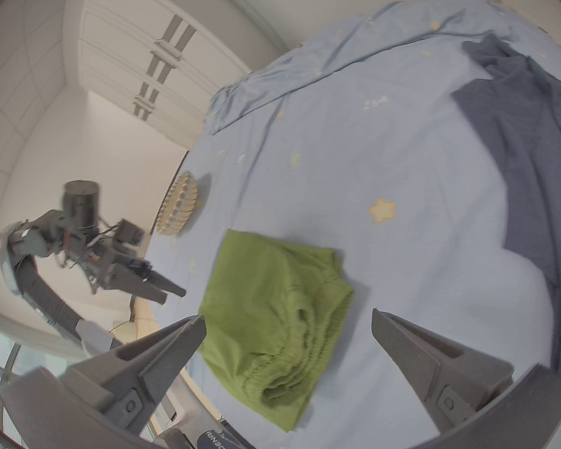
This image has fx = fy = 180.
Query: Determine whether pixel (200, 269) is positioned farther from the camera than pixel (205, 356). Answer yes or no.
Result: Yes.
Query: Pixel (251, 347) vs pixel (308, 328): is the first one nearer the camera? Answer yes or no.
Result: No.
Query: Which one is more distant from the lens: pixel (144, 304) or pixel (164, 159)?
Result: Pixel (164, 159).
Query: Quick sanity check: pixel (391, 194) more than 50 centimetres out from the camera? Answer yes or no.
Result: No.
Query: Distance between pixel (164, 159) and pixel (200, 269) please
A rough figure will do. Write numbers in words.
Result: Three hundred thirty-seven centimetres.
